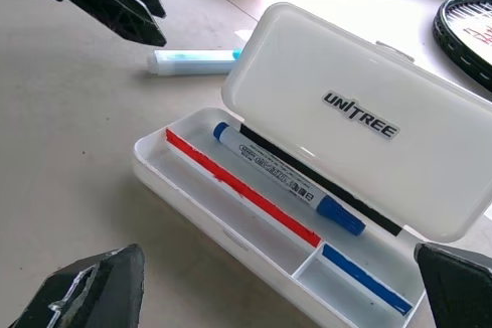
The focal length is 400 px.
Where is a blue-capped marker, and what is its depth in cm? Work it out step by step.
Location: (233, 140)
Endpoints: (215, 126), (363, 232)
Size in the image = √((363 - 215)² + (232 - 126)²) = 182 px
Actual size ≈ 13.0 cm
Distance from the camera = focal length × actual size / size in the image = 400 × 13.0 / 182 = 28.6 cm
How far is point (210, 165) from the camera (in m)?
0.263
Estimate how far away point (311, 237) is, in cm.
23.9
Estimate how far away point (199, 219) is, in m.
0.233
